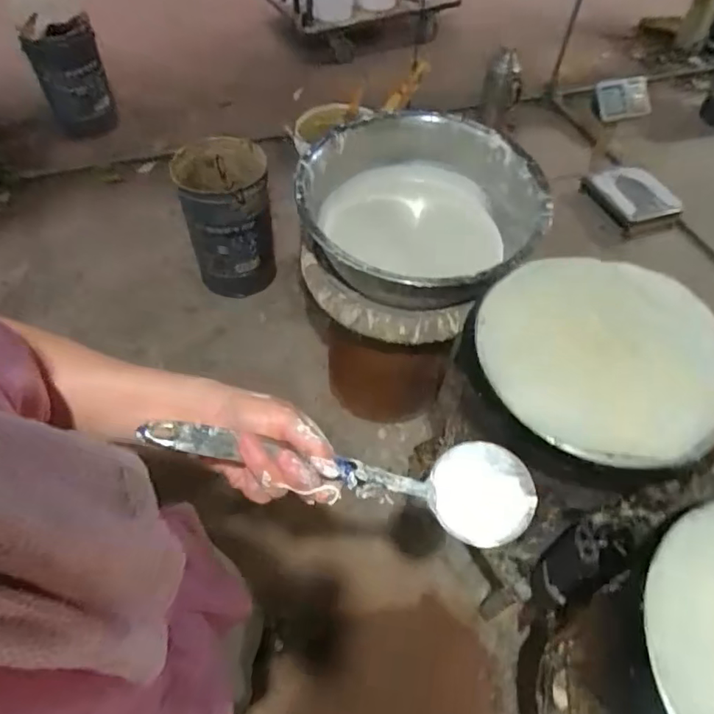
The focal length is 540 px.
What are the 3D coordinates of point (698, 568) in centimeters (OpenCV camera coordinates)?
(41.5, 25.8, 65.7)

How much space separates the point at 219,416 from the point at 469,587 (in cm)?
128.8

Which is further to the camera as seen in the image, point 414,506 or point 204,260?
point 204,260

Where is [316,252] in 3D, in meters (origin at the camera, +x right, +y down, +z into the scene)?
(-0.096, -0.244, 1.266)

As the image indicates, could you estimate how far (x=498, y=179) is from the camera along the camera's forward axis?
1.31 m

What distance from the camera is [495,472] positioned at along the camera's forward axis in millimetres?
515

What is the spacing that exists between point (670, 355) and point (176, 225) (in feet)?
6.30

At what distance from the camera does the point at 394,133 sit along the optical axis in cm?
134.2

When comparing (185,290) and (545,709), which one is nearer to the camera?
(545,709)

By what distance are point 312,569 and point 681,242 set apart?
6.136 feet

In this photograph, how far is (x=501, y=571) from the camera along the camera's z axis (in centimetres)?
113.6

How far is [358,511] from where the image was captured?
4.969 ft

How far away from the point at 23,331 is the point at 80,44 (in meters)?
2.44

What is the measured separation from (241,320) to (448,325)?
1.08 m

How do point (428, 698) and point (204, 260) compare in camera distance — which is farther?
point (204, 260)

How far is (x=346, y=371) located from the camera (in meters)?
1.46

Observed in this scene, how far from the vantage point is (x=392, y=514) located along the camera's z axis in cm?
151.1

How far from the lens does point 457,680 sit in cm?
118.1

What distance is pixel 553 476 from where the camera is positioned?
84.6 cm

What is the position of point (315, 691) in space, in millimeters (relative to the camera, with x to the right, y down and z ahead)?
(-95, 762, 1230)

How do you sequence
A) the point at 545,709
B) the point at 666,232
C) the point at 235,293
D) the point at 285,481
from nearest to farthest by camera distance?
the point at 285,481, the point at 545,709, the point at 235,293, the point at 666,232

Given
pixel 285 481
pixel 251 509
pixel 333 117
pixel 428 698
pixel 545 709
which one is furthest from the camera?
pixel 333 117

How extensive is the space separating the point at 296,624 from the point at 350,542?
0.25 m
